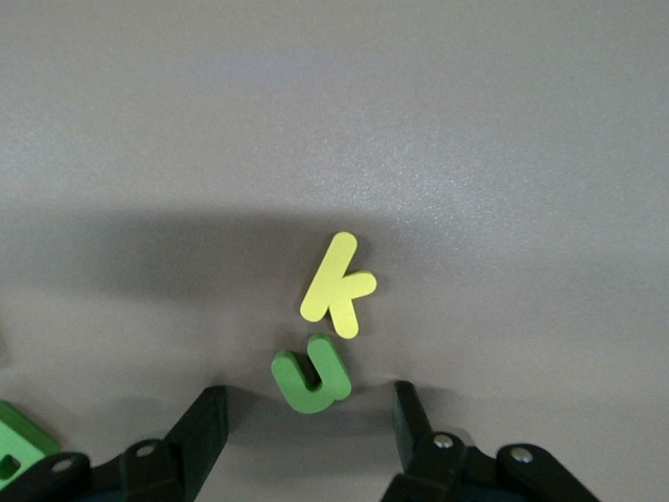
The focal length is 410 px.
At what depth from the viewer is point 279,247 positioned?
0.14 metres

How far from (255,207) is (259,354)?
5.3 centimetres

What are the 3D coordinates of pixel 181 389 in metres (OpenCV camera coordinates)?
(-0.057, 0.050, 0.148)

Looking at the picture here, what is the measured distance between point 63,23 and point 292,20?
7.8cm

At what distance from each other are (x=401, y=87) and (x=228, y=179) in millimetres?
69

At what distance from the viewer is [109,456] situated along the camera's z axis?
0.15m

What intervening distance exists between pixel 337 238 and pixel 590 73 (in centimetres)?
10.7

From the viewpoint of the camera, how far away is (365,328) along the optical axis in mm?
148

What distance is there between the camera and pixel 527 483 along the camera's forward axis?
93 mm

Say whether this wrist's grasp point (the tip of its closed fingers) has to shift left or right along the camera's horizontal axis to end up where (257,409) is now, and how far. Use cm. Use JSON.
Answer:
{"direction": "left", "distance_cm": 1.8}

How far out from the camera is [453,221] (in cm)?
14.5

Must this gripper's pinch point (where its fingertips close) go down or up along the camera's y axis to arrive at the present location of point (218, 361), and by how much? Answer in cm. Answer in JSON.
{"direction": "up", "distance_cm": 2.0}

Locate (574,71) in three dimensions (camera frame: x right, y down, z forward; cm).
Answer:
(8.4, -6.4, 14.2)

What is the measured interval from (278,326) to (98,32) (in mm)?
119

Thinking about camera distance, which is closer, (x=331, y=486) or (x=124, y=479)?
(x=124, y=479)

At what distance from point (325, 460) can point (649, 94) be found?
6.99 inches

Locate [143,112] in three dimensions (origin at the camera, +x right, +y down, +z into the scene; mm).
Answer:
(-67, -49, 139)

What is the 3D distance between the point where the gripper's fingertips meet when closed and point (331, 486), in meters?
0.03

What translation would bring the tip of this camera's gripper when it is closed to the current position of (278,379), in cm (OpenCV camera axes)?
(-1.0, -1.5, -2.1)

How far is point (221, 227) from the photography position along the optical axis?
143 millimetres

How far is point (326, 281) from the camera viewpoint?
13.9cm

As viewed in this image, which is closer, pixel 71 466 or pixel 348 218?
pixel 71 466

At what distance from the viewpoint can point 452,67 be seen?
141mm

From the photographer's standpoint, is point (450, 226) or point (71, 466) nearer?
point (71, 466)

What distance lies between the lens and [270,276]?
5.72 inches
